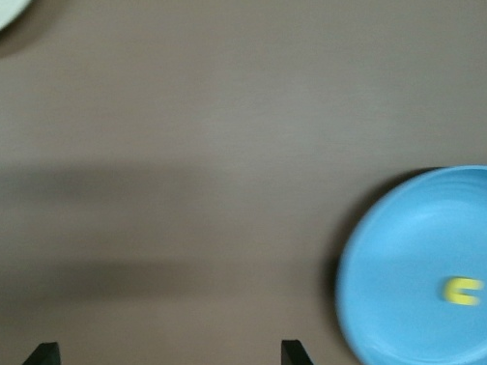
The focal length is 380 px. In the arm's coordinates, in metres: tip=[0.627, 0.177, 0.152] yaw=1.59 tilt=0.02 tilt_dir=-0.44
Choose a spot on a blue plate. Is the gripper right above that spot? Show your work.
Blue plate: at (420, 302)
Where the gripper would land: (183, 256)
Gap right in the picture ≈ 0.205 m
Gap up in the picture ≈ -0.044 m
Picture right, in the arm's axes = (cos(yaw), sin(yaw)) = (cos(1.59), sin(1.59)) = (-0.019, 1.000)
Picture up, in the arm's axes = (-sin(yaw), cos(yaw)) = (-1.000, -0.019)
Move = gap right * picture right + gap up * picture up = 0.205 * (-0.019, 1.000) + (-0.044) * (-1.000, -0.019) = (0.040, 0.206) m
Goal = tip + move = (0.627, 0.177) + (0.040, 0.206) = (0.667, 0.383) m
Length of the move = sqrt(0.040^2 + 0.206^2) = 0.210 m
Lined up (within 0.02 m)? 0.210 >= 0.02, so no
